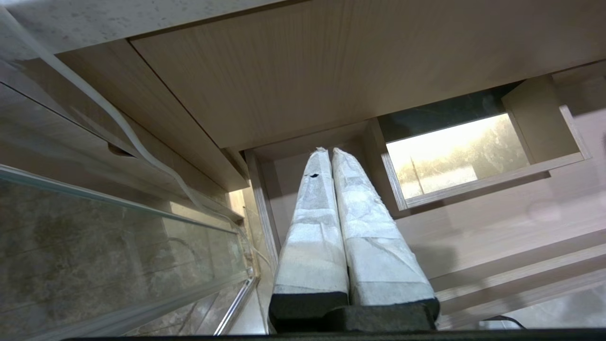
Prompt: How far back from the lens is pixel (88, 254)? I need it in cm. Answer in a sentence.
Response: From where the picture was taken, pixel (88, 254) is about 27.8 cm away.

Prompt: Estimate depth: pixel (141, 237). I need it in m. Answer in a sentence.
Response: In this image, the depth of pixel (141, 237) is roughly 0.368 m.

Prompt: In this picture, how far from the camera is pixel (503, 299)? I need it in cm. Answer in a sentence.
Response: The estimated depth of pixel (503, 299) from the camera is 50.1 cm.

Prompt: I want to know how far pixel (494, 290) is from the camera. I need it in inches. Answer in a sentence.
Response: The distance from the camera to pixel (494, 290) is 21.3 in.

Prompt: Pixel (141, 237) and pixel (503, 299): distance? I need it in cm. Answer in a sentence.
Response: Going straight from pixel (141, 237) to pixel (503, 299) covers 55.7 cm.

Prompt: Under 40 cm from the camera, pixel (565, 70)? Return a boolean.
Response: false

